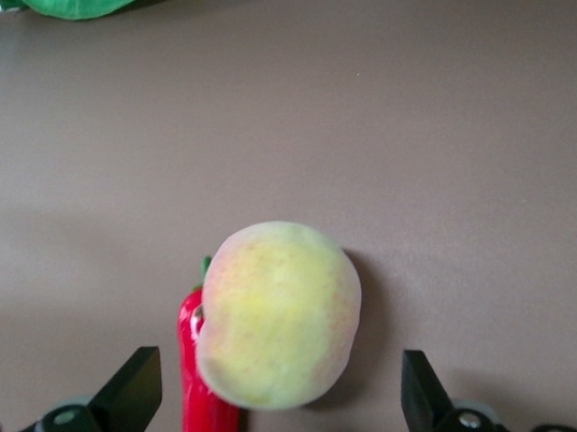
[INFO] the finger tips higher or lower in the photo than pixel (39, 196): lower
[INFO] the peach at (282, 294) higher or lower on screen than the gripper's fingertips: higher
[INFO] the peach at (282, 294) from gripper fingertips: 0.028m
